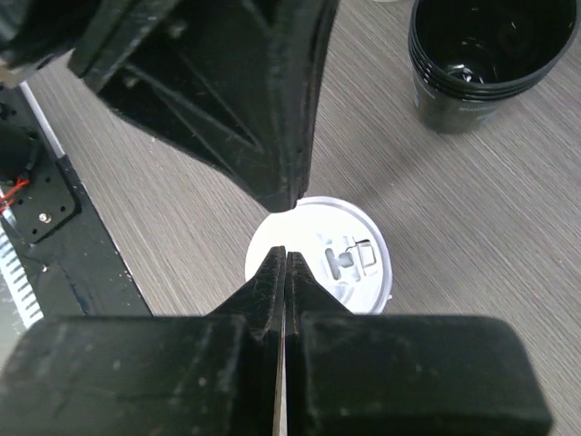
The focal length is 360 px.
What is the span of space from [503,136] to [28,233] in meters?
0.47

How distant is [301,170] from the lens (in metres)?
0.13

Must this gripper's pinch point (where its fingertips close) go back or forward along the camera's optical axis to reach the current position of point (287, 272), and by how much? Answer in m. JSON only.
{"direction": "back", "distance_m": 0.033}

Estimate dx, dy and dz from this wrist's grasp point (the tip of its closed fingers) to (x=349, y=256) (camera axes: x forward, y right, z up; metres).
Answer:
(0.057, 0.036, -0.005)

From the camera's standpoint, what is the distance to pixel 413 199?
0.30 m

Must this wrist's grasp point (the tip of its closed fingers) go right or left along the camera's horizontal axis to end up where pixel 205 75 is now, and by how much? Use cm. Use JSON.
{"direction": "left", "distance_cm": 2.2}

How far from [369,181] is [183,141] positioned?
0.721 feet

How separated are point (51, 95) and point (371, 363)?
1.630 ft

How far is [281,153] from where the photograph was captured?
113mm

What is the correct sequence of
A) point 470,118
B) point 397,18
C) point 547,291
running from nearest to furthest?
1. point 470,118
2. point 547,291
3. point 397,18

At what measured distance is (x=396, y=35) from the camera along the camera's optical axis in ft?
1.08

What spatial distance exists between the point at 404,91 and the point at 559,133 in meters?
0.13

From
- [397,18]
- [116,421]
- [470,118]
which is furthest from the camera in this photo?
[397,18]

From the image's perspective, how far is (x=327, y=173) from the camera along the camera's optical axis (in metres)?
0.32

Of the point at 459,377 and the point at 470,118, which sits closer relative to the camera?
the point at 459,377

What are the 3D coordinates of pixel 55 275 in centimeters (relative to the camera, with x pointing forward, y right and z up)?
(36.4, -24.4, -6.0)

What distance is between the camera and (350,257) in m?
0.21

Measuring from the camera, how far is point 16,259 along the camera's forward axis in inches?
14.93

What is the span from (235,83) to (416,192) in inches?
9.43

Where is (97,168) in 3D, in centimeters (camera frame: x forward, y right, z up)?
(37.7, -20.8, 5.2)

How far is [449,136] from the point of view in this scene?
0.30 m

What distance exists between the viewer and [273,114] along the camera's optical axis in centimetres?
9.7

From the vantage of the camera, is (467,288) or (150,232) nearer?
(467,288)

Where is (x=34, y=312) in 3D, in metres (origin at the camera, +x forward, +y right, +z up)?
(0.364, -0.267, -0.099)

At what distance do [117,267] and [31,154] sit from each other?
16.0 cm

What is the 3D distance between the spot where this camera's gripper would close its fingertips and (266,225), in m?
0.07

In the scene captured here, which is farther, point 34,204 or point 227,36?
point 34,204
